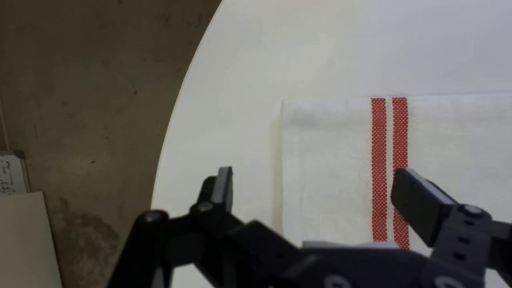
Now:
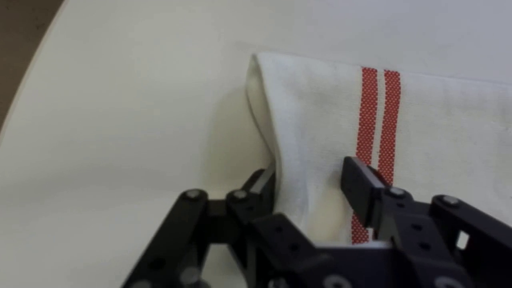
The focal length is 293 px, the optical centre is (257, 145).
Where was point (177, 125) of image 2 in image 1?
[245, 154]
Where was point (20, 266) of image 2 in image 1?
hidden
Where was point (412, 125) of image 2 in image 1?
[420, 139]
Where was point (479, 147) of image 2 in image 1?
[496, 152]
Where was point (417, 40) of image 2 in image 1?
[424, 68]
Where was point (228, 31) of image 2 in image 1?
[272, 89]
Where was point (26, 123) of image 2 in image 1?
[171, 158]
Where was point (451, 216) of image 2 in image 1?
on the gripper
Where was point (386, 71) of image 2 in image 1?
[394, 98]
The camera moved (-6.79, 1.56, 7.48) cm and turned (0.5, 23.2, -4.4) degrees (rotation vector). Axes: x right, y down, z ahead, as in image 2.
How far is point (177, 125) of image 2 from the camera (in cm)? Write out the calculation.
Same point in image 1: (245, 154)
Lens distortion: small
Corrected for the turn = (245, 154) rotated by (-0.5, -23.2, 4.4) degrees = (116, 152)
Disparity in x = 116 − 177 = -61 px
Pixels from centre = 116 − 257 = -141 px
Depth = (focal length × move right − pixels from centre × move ahead) ÷ disparity = (293 × (-6.79) − (-141) × 7.48) ÷ (-61) = (-1989.47 − (-1054.68)) ÷ (-61) = -934.79 ÷ (-61) = 15.3 cm
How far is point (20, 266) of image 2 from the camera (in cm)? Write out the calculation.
Same point in image 1: hidden, so can't triangulate
Estimated depth ≈ 14.1 cm
